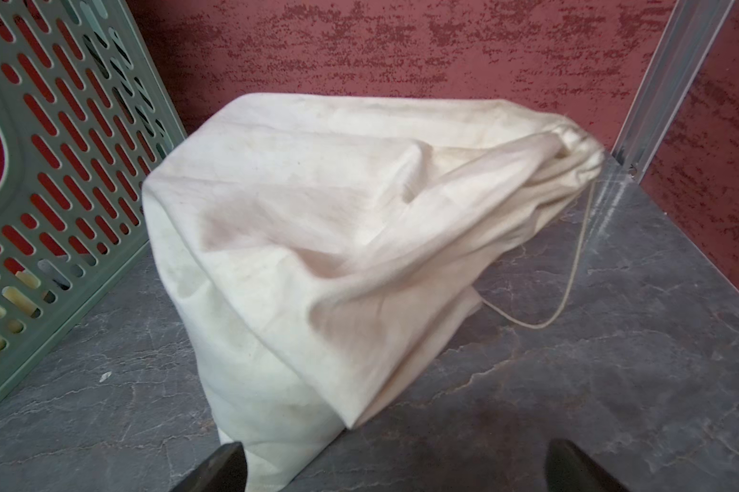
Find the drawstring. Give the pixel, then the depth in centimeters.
(577, 257), 27 cm
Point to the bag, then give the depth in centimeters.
(335, 236), 13 cm
